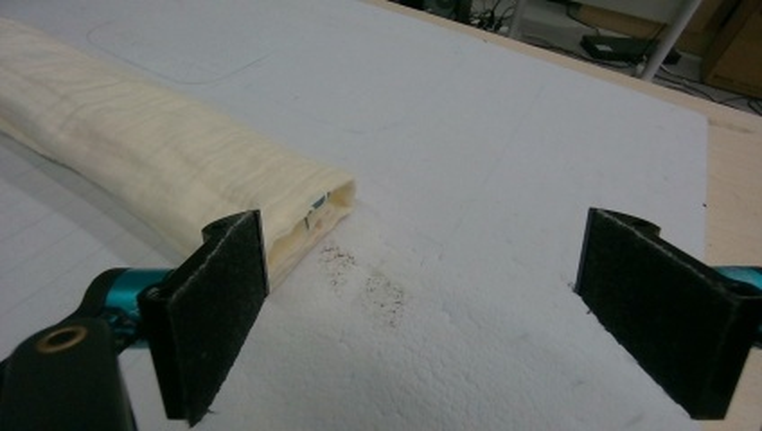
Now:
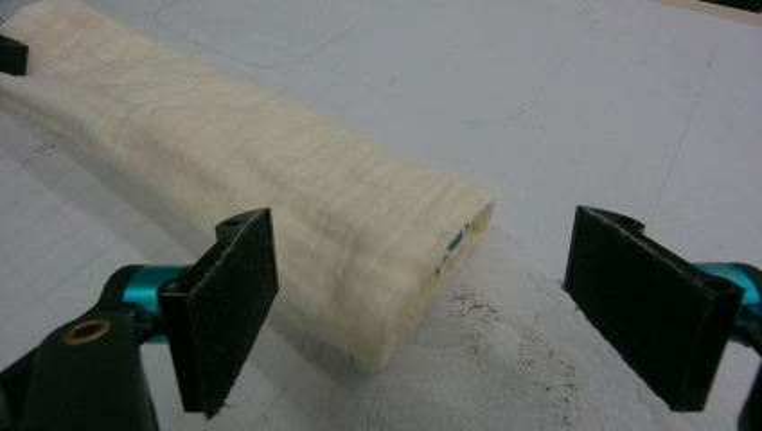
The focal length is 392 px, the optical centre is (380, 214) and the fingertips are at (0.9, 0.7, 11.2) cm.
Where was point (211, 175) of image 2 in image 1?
[143, 159]
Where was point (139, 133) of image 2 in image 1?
[83, 126]
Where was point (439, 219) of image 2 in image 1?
[310, 188]
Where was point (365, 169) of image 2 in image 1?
[263, 158]
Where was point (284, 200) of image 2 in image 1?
[201, 178]
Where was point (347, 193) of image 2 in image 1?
[249, 173]
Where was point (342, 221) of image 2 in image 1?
[242, 191]
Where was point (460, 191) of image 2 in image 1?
[329, 172]
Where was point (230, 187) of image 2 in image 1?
[159, 168]
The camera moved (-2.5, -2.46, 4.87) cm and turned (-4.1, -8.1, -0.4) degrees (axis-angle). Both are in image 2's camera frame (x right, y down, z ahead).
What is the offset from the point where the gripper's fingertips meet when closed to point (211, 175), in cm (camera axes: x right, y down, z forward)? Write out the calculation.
Same point in image 1: (143, 159)
Lens distortion: small
Corrected for the turn = (143, 159) rotated by (4.1, 8.1, 0.4) degrees = (211, 134)
Parallax in y = 134 - 175 = -41 px
Pixels from centre = 134 - 214 = -80 px
Depth = (focal length · move down - pixels from centre · move ahead) / parallax = (392 · (-2.46) - (-80) · 4.87) / (-41) = (-964.32 - (-389.6)) / (-41) = -574.72 / (-41) = 14.0 cm
Right of the camera = (x - centre x) · depth / focal length = (211 - 380) · 14.0 / 392 = -6.0 cm
Down from the camera = (y - centre y) · depth / focal length = (175 - 214) · 14.0 / 392 = -1.4 cm
From the fingertips = (right, down, depth) - fingertips = (-6.0, -1.4, 14.0) - (0.9, 0.7, 11.2) = (-6.9, -2.1, 2.8) cm
If I closed now, would that point be between the fingertips? no
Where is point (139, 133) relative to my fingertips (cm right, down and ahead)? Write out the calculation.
Same point in image 1: (83, 126)
Lens distortion: small, but the point shifts too little to triangulate reliably
Depth by eye ≈ 16.4 cm
Right of the camera = (x - centre x) · depth / focal length = (139 - 380) · 16.4 / 392 = -10.1 cm
Down from the camera = (y - centre y) · depth / focal length = (133 - 214) · 16.4 / 392 = -3.4 cm
From the fingertips = (right, down, depth) - fingertips = (-10.1, -3.4, 16.4) - (0.9, 0.7, 11.2) = (-11.0, -4.1, 5.2) cm
If I closed now, would that point be between the fingertips? no
